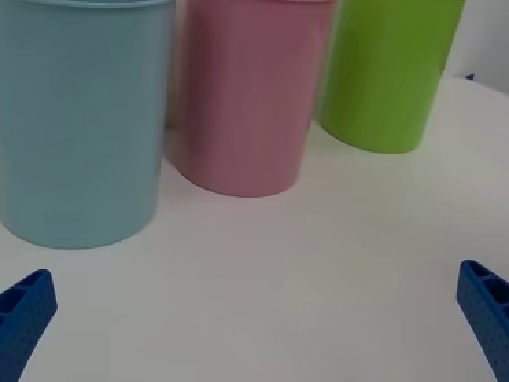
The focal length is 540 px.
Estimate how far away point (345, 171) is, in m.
0.683
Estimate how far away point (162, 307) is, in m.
0.437
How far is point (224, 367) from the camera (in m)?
0.390
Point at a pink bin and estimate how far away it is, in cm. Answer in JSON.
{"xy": [250, 69], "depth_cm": 53.3}
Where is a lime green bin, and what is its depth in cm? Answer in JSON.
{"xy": [390, 51], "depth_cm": 68.5}
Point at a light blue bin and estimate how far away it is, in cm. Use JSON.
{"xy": [77, 85], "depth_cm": 41.5}
